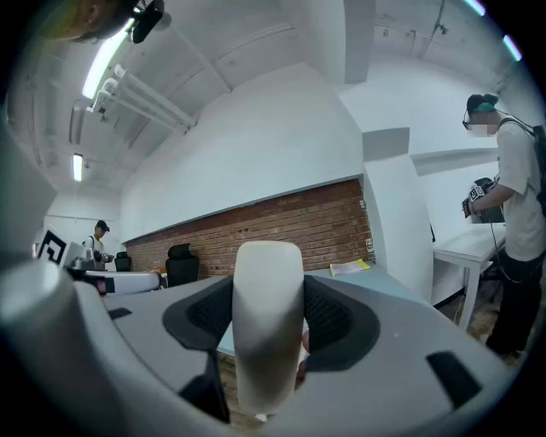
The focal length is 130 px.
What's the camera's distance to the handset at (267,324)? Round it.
It's roughly 7 centimeters from the lens.
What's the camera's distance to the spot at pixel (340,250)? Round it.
It's roughly 94 centimeters from the lens.
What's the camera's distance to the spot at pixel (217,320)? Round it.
It's roughly 6 centimeters from the lens.
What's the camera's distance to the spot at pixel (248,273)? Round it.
It's roughly 8 centimeters from the lens.
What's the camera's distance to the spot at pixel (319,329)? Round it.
It's roughly 6 centimeters from the lens.
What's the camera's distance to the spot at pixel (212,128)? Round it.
It's roughly 134 centimeters from the lens.
